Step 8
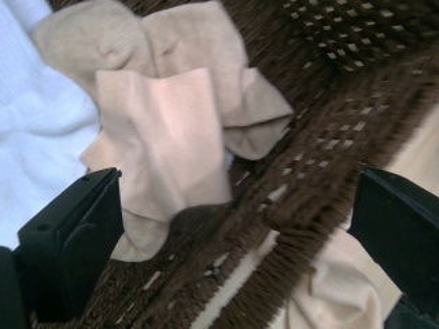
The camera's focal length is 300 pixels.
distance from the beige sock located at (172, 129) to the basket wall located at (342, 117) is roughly 4.1 inches
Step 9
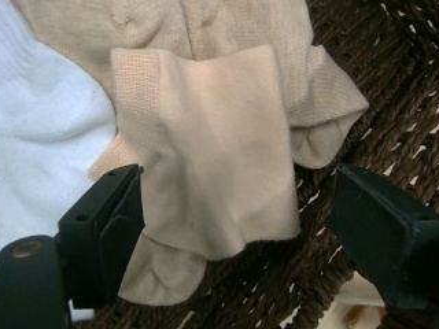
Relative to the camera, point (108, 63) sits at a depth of 4.8 inches.
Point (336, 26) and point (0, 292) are 8.0 inches apart.
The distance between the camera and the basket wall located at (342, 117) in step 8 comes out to 7.3 inches.
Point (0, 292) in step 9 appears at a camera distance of 2.0 inches.
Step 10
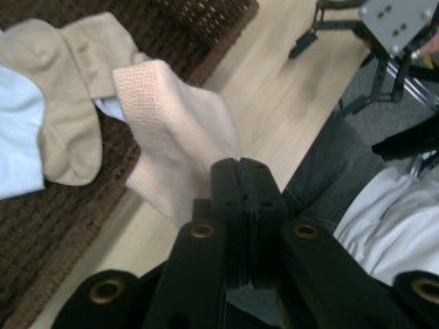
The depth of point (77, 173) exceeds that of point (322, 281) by 9.5 inches.
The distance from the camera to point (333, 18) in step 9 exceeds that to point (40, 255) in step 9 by 4.8 inches.
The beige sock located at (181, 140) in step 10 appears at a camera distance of 4.8 inches.
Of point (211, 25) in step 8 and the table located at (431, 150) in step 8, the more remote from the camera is the table located at (431, 150) in step 8.
